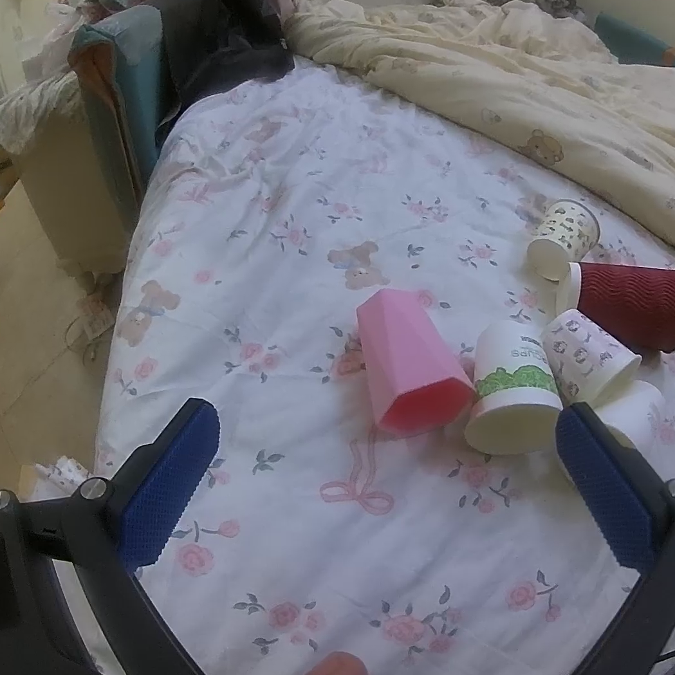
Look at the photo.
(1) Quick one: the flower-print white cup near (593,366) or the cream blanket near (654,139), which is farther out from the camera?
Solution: The cream blanket, by depth.
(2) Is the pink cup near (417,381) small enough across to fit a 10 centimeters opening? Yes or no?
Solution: yes
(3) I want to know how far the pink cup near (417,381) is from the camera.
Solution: Estimated at 23.7 centimeters.
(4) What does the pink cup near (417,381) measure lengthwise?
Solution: Looks like 10.6 centimeters.
